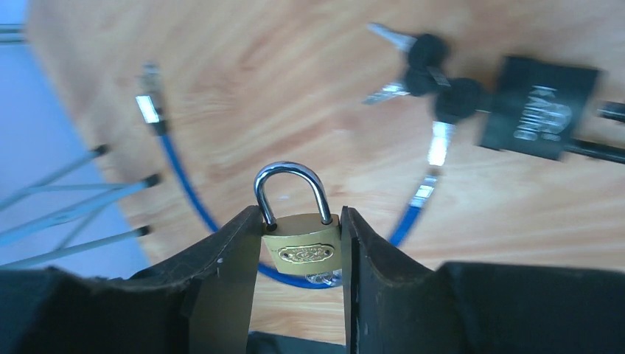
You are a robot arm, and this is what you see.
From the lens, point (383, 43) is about 24.1 centimeters away.
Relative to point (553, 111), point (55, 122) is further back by 52.4 centimeters.
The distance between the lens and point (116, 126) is 56.5 centimeters.
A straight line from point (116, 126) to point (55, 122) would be 25.7 centimeters long.
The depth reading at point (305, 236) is 13.7 centimeters.
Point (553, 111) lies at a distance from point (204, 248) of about 19.4 centimeters.
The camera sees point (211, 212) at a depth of 48.1 centimeters.
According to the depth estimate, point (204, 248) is 9.3 centimeters from the camera.
